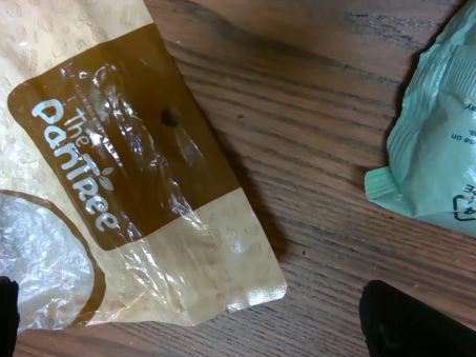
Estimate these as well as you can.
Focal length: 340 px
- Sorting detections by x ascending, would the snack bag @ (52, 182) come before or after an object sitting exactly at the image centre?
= before
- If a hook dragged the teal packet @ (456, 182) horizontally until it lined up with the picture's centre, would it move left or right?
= left
